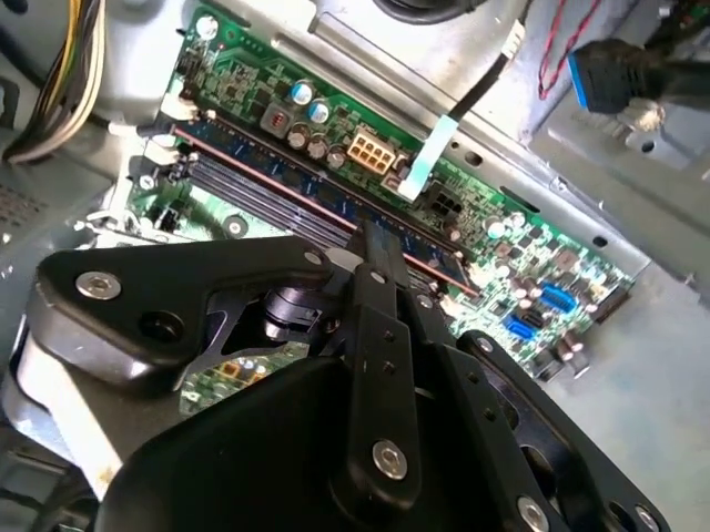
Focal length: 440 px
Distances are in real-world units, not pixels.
d(pixel 383,374, pixel 33,132) - 18.5 centimeters.
depth order pixel 383,374 vs pixel 251,18 - farther - Pixel 251,18.
pixel 22,126 distance to camera - 19.7 centimeters.
depth to pixel 448,68 - 19.2 centimeters.
point-to-point distance pixel 244,183–pixel 22,126 - 10.5 centimeters.
pixel 251,18 ↔ pixel 448,68 distance - 8.6 centimeters.
pixel 637,438 depth estimate - 19.9 centimeters.
